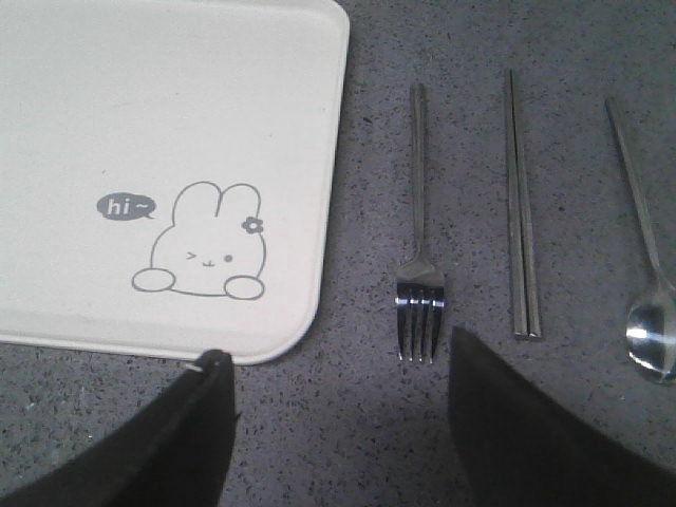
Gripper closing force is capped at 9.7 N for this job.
Q1. Which one's nearer, point 324,273 or point 470,27?
A1. Point 324,273.

Q2. depth of point 545,191
A2. Approximately 11.9 inches.

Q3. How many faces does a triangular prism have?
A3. A triangular prism has five faces.

Q4. distance camera the silver fork at pixel 419,212
A4. Approximately 11.4 inches.

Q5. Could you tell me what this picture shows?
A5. A white tray with a cartoon drawing lies on a dark speckled surface beside a metal fork, a pair of chopsticks and a spoon, with dark blurry gripper fingers at the bottom edge.

Q6. Answer this for the image: the spoon at pixel 655,326 closer to the camera than point 311,81?
A6. Yep.

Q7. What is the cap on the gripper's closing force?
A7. 9.7 N

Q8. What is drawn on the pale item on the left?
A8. It has a simple line drawing of a winking bunny with a flower by its ear and a speech bubble saying "hi ~".

